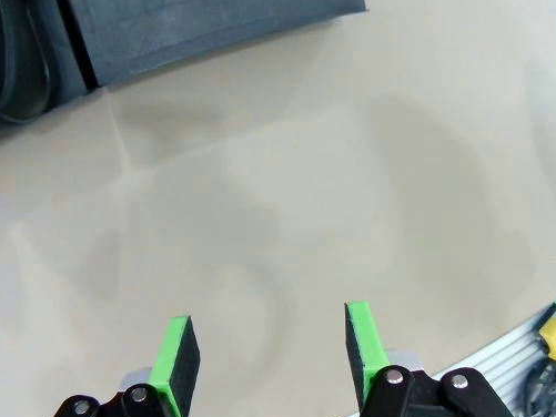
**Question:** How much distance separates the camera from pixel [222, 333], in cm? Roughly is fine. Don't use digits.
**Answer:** thirty-six centimetres

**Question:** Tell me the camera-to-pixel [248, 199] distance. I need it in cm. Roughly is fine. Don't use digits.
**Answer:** thirty-five centimetres

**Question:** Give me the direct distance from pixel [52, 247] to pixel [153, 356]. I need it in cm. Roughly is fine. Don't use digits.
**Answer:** fourteen centimetres

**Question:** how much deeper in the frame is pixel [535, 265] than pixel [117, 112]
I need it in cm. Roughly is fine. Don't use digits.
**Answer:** thirteen centimetres

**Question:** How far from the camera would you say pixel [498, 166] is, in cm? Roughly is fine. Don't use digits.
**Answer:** forty-one centimetres

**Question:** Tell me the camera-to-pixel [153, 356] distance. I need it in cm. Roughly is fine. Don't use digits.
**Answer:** thirty-five centimetres

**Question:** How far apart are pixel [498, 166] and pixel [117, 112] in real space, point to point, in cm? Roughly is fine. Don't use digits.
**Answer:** forty centimetres

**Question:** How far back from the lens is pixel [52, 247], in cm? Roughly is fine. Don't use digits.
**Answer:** thirty-two centimetres

